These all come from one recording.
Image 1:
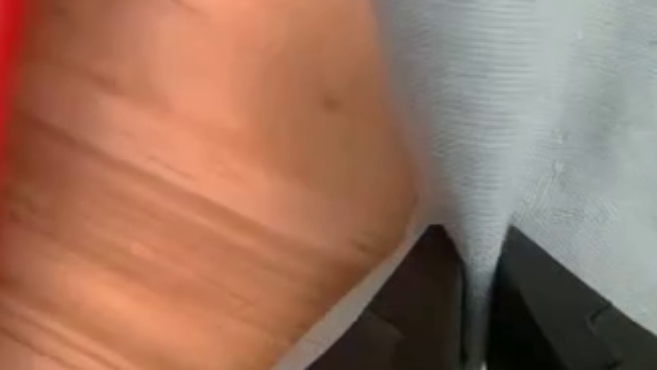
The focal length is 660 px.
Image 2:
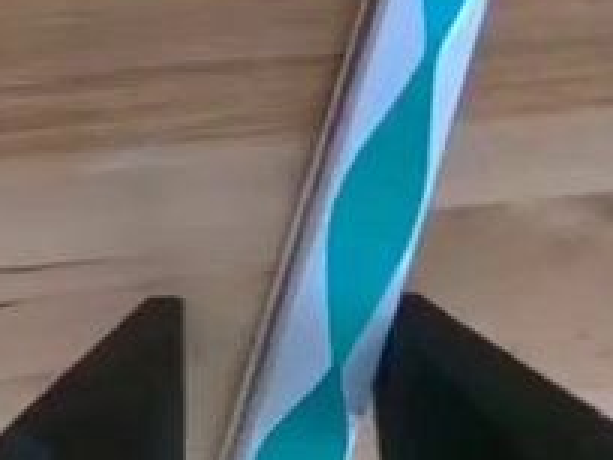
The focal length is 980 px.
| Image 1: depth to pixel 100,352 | 16.7 cm |
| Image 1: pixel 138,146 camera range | 14.3 cm |
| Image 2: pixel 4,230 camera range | 9.1 cm |
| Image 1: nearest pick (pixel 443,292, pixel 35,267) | Pixel 443,292 |
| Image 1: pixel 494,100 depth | 10.2 cm |
